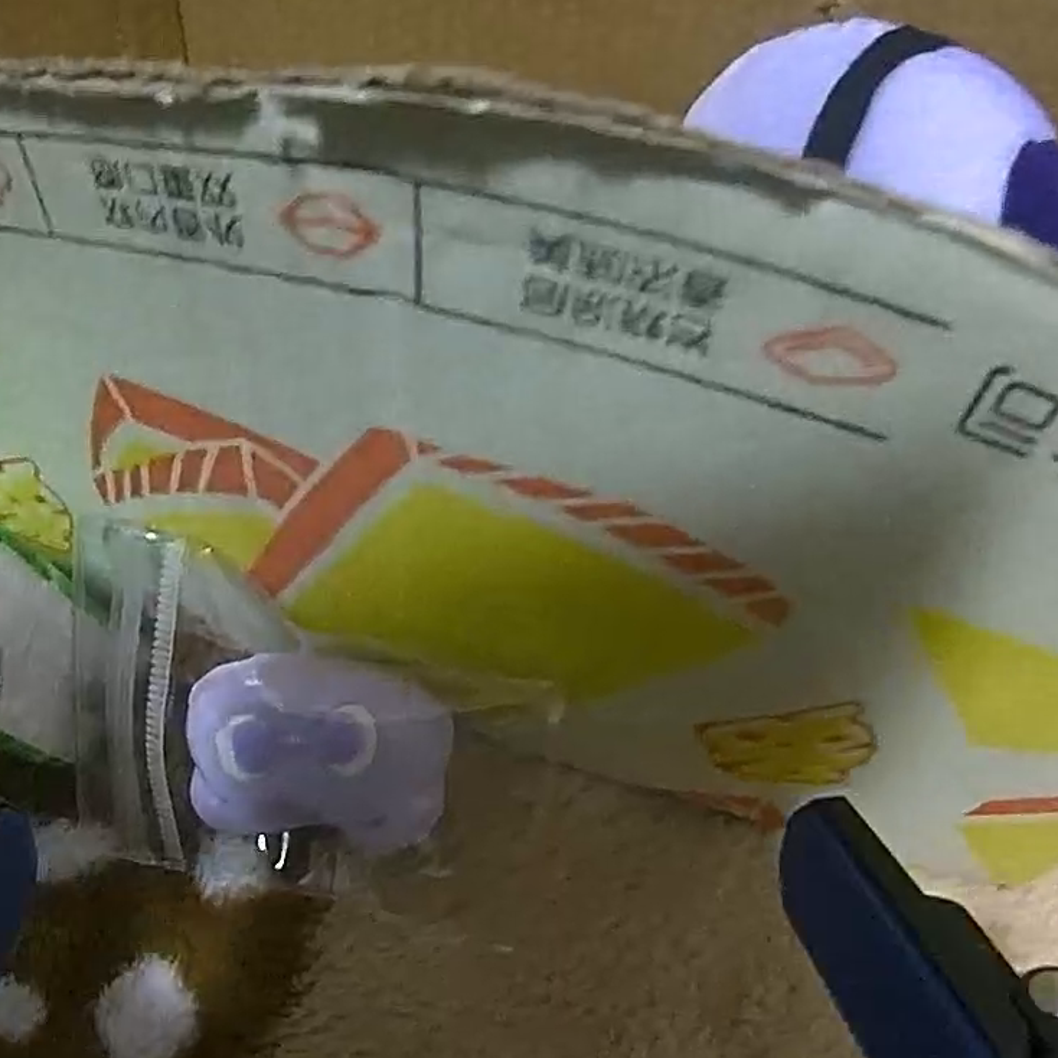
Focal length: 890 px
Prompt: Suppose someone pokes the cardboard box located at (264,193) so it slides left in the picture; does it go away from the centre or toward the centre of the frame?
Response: away from the centre

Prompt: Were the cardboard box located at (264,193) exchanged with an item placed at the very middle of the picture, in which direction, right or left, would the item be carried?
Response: left

